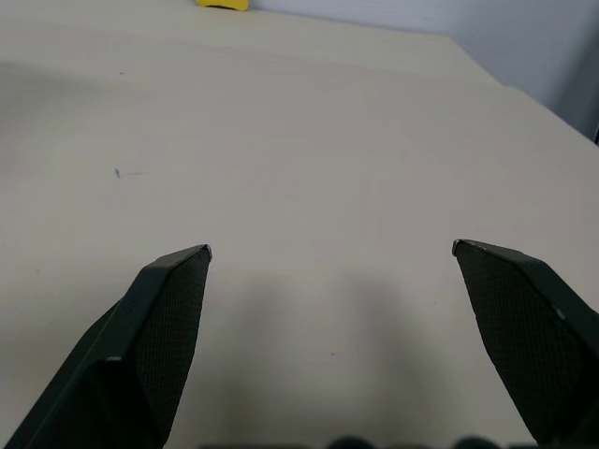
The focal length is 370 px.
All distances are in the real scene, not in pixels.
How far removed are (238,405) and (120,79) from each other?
26.8cm

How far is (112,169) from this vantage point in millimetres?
191

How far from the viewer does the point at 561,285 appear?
7.1 centimetres

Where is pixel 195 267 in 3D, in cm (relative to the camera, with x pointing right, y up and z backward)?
(-2.4, -1.1, -9.0)

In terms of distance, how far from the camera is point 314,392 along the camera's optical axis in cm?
11.4

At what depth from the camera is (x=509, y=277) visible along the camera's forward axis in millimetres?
77

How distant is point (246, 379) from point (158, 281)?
0.184 ft

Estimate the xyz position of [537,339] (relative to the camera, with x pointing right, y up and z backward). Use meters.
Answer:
(0.046, -0.022, -0.069)

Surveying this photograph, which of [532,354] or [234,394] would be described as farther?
[234,394]

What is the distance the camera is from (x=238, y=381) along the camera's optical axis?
0.112 m

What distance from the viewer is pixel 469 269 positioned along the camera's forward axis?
0.096 m

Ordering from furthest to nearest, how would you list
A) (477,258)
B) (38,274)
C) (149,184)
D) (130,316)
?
(149,184), (38,274), (477,258), (130,316)

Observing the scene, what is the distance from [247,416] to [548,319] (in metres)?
0.081

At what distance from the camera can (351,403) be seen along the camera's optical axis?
11.3cm

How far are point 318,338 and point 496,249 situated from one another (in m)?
0.067

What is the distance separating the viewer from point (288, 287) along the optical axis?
143 mm

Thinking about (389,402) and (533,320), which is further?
(389,402)

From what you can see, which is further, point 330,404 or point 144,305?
point 330,404

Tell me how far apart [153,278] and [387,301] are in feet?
0.319

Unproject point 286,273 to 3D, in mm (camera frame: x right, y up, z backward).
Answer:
(-3, -20, -147)

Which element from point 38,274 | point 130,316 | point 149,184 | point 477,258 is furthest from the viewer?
point 149,184

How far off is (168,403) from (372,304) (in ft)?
0.291

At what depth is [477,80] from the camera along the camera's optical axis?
416 mm
